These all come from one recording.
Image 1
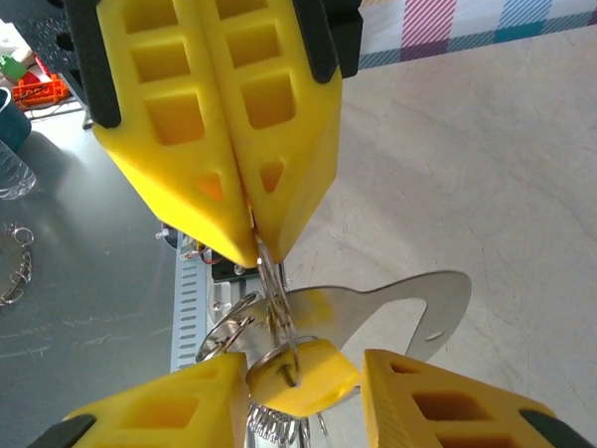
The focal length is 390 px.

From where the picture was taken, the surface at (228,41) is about 0.08 meters away.
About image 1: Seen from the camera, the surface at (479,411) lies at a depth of 0.06 meters.
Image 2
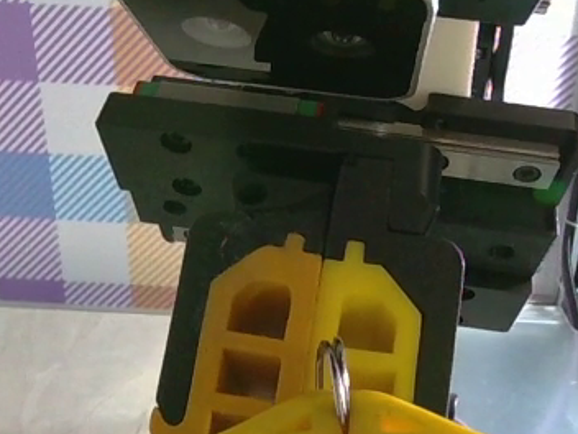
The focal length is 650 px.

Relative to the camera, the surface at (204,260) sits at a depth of 0.12 meters.
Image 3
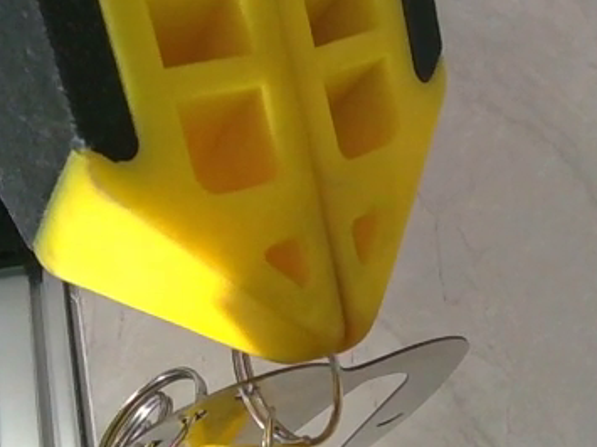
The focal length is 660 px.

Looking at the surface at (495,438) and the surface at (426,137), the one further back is the surface at (495,438).
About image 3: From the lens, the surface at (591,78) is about 0.53 meters away.
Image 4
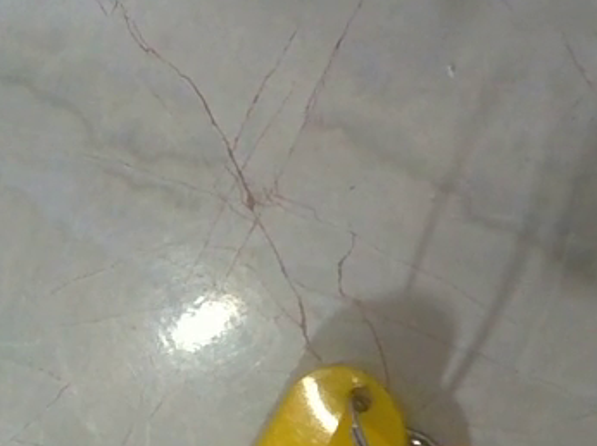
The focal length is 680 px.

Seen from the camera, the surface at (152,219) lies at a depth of 0.12 meters.
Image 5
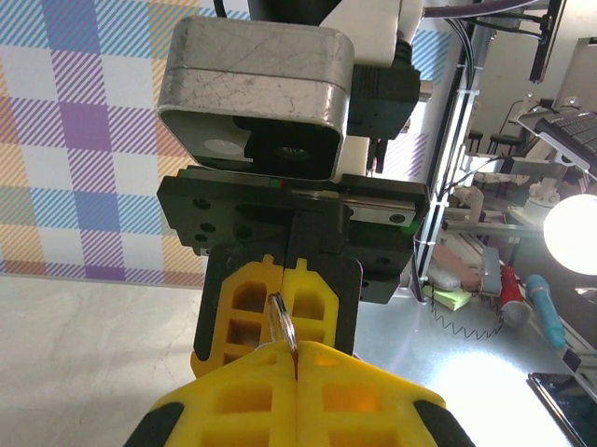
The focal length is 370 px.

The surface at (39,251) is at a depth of 0.80 meters.
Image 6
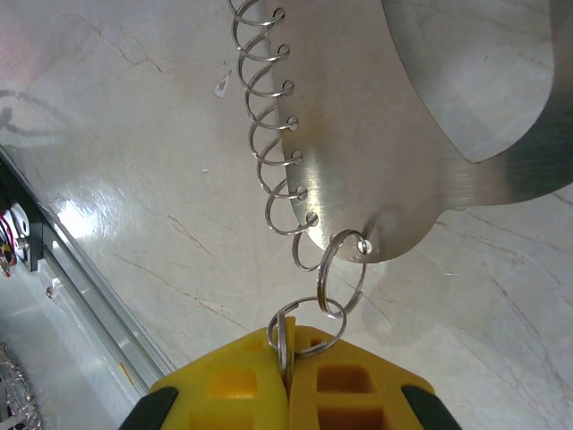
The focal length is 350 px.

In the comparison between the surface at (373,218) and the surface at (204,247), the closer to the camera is the surface at (373,218).
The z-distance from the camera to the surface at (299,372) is 0.07 meters.
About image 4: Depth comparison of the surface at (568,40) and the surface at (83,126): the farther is the surface at (83,126).
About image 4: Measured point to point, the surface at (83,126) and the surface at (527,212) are 0.08 meters apart.
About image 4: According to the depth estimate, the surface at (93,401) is 0.13 meters from the camera.
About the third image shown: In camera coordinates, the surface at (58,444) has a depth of 0.33 meters.
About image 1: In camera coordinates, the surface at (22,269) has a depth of 0.51 meters.
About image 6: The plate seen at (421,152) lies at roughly 0.09 meters from the camera.
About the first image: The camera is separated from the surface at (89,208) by 0.56 meters.
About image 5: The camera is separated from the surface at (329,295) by 0.12 meters.
